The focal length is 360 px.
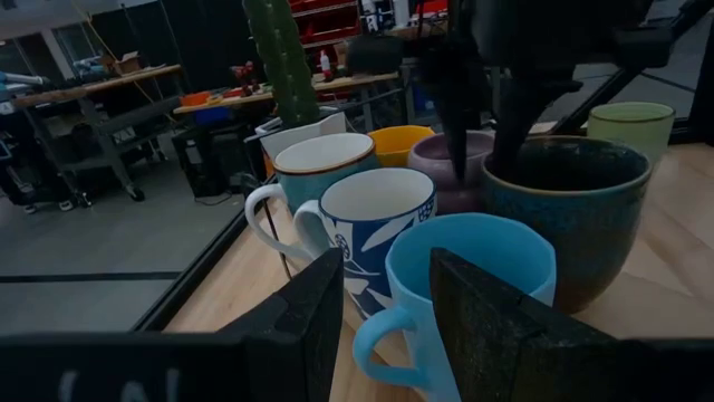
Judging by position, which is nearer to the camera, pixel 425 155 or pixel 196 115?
pixel 425 155

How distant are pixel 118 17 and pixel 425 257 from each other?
480.5 cm

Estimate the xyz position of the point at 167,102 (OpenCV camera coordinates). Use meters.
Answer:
(-1.790, -0.952, 3.349)

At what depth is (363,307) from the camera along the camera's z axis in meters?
0.271

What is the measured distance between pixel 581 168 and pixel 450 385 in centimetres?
18.5

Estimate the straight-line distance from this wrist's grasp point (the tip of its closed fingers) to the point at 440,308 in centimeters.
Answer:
2.0

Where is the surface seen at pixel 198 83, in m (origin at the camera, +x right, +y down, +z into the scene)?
(-1.644, -1.231, 3.653)

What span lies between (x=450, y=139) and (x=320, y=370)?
214 mm

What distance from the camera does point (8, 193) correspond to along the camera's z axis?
3142 millimetres

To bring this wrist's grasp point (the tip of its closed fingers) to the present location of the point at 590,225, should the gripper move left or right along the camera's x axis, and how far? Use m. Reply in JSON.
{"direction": "right", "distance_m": 0.124}

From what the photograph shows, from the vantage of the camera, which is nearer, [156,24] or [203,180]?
[203,180]

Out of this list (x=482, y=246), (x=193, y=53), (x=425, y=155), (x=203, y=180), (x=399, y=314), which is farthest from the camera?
(x=193, y=53)

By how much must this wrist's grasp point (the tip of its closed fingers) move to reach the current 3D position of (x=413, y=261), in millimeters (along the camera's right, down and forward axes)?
(23, 16, 114)

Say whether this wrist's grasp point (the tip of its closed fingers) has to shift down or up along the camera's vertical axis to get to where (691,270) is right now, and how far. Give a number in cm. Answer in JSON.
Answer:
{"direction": "down", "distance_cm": 4.2}

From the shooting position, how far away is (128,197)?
10.289 feet

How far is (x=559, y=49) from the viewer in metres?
0.197

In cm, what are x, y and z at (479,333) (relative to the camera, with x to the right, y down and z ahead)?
(2.4, 2.6, 7.3)

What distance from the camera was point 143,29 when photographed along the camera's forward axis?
3.647 m

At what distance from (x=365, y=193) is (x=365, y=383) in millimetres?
155

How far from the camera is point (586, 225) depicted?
20.8 cm

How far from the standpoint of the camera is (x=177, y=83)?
3.608m

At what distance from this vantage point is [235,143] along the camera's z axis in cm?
263.6

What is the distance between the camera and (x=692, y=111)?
54.1 cm

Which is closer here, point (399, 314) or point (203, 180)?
point (399, 314)

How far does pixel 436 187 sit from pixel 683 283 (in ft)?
0.813

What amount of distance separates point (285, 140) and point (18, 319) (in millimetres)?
2172

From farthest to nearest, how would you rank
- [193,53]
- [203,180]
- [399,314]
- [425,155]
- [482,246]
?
[193,53] → [203,180] → [425,155] → [482,246] → [399,314]
